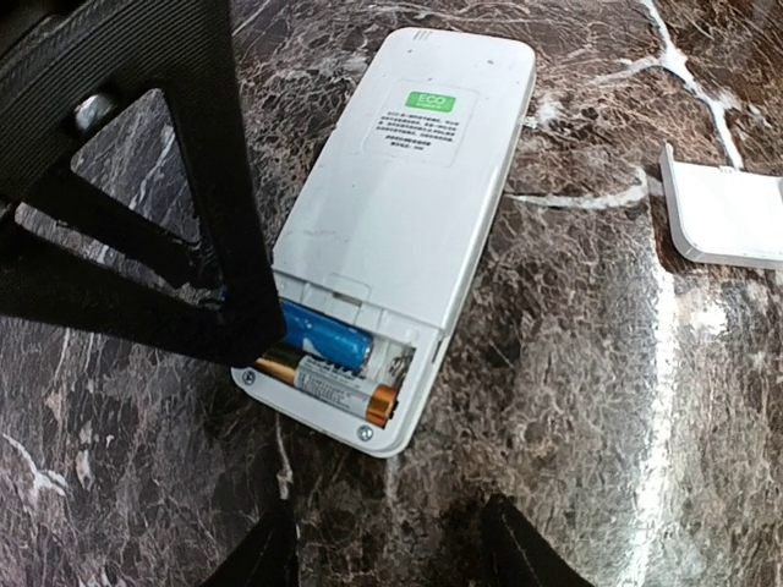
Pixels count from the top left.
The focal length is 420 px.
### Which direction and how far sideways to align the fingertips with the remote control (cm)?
right 0.3

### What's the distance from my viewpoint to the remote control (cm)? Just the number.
10.8

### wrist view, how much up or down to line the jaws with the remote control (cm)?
up 5.8

